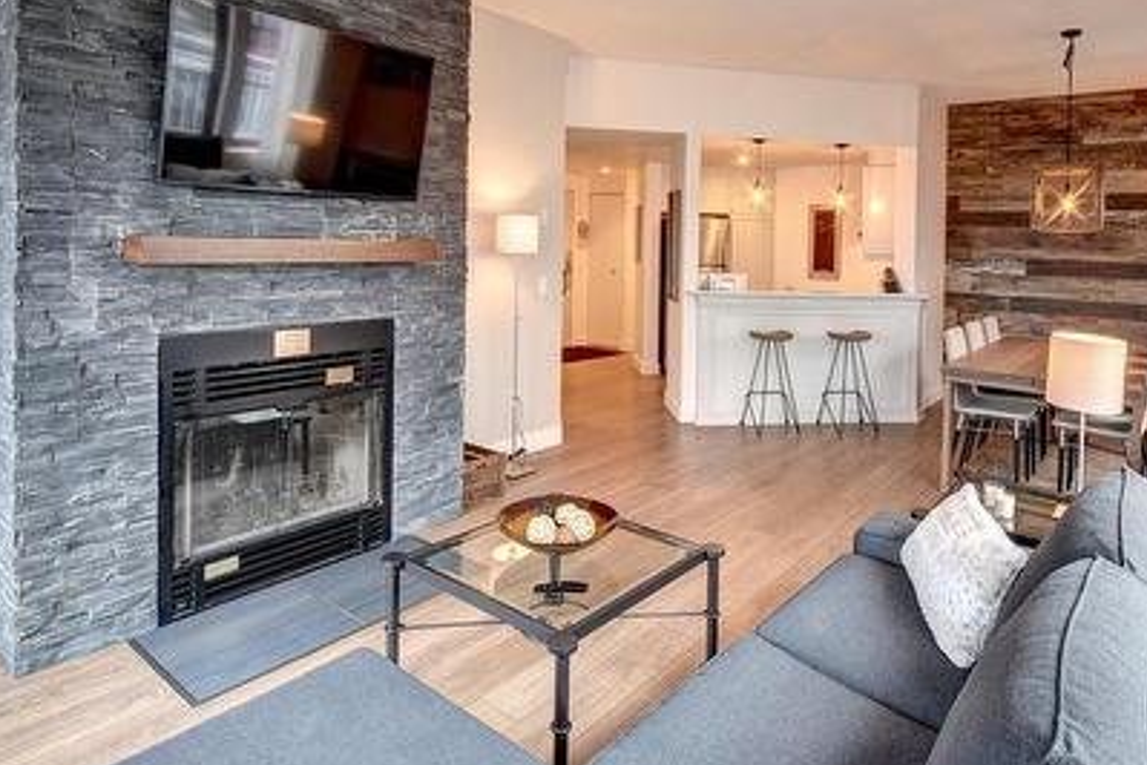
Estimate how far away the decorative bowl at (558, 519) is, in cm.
239.3
